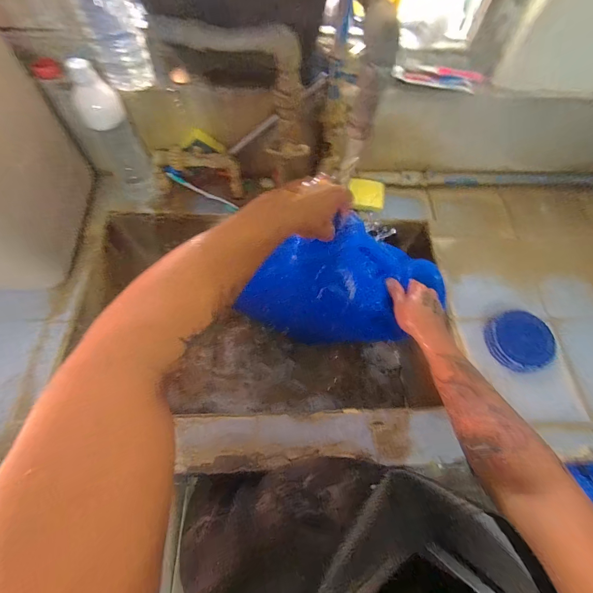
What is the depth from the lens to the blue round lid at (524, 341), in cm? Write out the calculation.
Opposite edges: (484, 341), (555, 341)
Actual size across the line of sight ≈ 13.9 cm
Size in pixels = 555 - 484 = 71 px
Focal length ≈ 300 px
Distance = focal length · actual size / size in pixels = 300 · 13.9 / 71 = 58.7 cm
